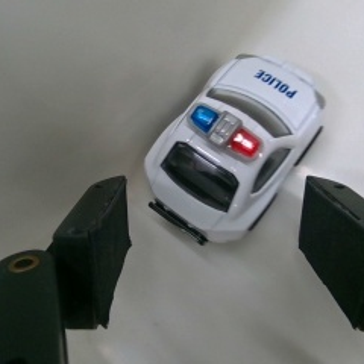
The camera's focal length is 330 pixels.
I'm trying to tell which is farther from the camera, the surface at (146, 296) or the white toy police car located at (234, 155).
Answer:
the surface at (146, 296)
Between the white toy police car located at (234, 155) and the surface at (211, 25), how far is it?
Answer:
4.7 cm
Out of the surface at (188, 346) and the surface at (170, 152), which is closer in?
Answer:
the surface at (170, 152)
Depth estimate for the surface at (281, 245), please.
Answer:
11.8 cm
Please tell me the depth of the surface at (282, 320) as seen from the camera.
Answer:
11.4 cm
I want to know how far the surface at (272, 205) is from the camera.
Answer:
12.0 cm
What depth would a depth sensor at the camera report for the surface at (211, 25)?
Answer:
10.7 cm
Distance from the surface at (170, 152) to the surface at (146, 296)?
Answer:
5.9 cm
